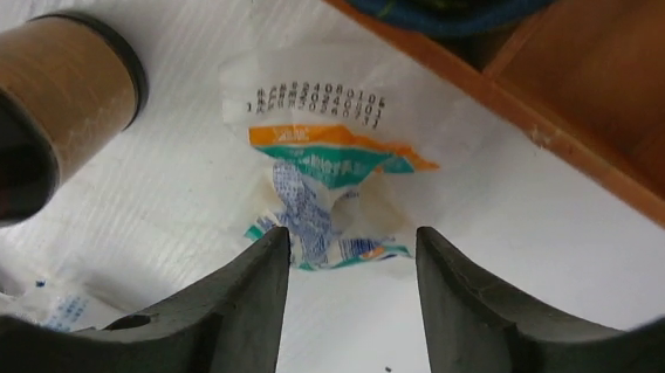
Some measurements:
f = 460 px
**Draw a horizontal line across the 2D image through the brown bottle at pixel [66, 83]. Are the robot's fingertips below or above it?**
below

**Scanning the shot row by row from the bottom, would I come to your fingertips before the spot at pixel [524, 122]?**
yes

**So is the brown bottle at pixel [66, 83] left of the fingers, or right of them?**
left

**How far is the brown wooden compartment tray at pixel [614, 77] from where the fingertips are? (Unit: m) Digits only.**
0.106

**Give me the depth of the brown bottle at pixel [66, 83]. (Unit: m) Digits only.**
0.126

